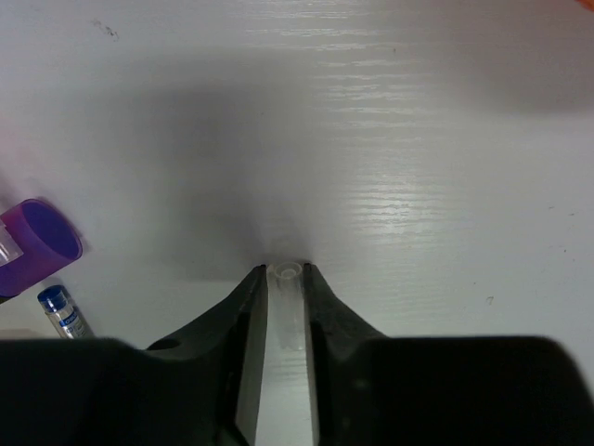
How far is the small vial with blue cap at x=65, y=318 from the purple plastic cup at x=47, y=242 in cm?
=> 4.2
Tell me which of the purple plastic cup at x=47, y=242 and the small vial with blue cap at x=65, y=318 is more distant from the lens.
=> small vial with blue cap
